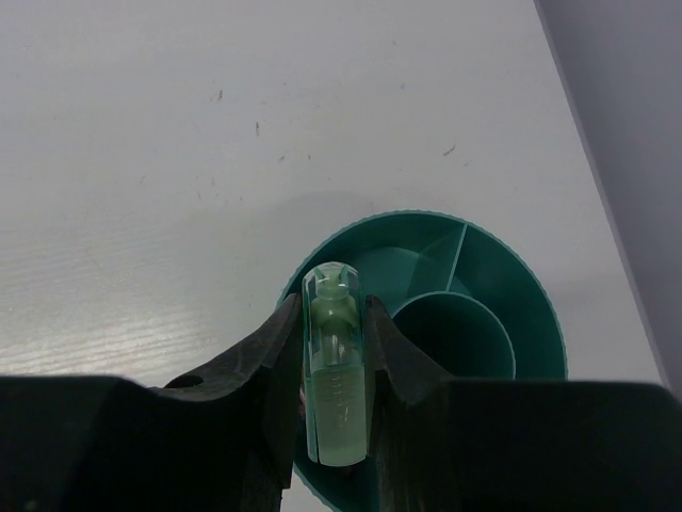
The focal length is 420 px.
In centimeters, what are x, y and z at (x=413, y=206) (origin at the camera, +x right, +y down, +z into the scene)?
(4.8, -3.5, 31.4)

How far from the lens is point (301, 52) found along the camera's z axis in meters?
0.325

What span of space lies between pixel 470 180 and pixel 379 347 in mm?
260

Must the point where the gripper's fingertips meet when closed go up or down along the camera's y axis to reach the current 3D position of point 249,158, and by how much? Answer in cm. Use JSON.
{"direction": "up", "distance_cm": 8.7}

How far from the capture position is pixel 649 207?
35.0cm

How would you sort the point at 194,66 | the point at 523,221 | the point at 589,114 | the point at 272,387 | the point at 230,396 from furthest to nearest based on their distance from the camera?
the point at 589,114, the point at 523,221, the point at 194,66, the point at 272,387, the point at 230,396

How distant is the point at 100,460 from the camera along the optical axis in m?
0.035

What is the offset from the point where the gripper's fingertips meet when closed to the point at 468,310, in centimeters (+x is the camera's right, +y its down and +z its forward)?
(5.9, 0.7, 4.0)

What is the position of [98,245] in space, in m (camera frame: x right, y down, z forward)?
(-0.163, -0.005, 0.268)

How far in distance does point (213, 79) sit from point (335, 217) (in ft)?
0.447

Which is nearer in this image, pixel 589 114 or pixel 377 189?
pixel 377 189

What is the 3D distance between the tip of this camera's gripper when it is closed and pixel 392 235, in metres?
0.106

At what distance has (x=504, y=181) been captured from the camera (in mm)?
333

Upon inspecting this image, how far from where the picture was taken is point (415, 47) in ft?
1.135

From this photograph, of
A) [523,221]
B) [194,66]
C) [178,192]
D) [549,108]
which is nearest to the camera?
[178,192]

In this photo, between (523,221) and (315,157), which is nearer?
(315,157)

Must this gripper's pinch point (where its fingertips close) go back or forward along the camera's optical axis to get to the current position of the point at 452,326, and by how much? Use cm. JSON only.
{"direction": "forward", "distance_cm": 6.6}

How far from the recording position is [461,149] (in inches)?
13.09

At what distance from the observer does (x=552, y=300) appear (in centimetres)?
31.8

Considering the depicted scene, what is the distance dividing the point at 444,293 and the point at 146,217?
20.6 cm

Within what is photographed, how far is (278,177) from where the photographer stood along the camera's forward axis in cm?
30.0

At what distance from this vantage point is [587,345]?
1.036ft

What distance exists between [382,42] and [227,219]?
7.63 inches

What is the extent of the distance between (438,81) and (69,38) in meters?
0.276

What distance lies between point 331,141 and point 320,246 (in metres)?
0.141

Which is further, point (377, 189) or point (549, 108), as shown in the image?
point (549, 108)

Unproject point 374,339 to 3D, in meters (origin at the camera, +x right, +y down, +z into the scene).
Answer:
(0.006, 0.022, 0.104)
